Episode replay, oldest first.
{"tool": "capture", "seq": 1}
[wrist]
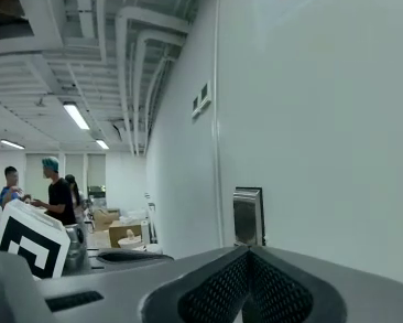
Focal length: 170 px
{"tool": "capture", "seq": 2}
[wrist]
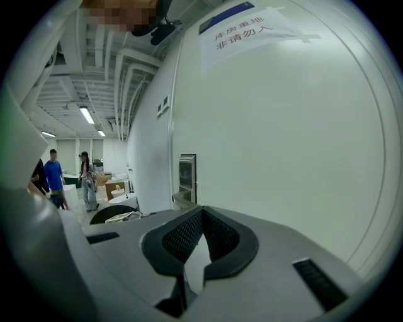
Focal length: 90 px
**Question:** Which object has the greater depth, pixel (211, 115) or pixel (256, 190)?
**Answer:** pixel (211, 115)

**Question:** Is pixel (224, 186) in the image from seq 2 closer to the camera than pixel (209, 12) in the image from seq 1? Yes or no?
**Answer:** yes

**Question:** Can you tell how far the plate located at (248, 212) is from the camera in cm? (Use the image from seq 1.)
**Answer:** around 26.9 centimeters

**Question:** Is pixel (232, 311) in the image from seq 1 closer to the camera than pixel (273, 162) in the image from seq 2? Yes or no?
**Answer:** yes

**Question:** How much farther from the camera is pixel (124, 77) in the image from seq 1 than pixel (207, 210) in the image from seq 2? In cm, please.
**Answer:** 159.4 centimeters

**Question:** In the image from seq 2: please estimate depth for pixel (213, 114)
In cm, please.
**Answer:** around 22.5 centimeters

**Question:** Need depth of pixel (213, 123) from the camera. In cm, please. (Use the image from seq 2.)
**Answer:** around 22.7 centimeters

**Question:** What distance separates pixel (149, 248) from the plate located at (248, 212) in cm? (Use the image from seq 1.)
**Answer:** around 251.3 centimeters

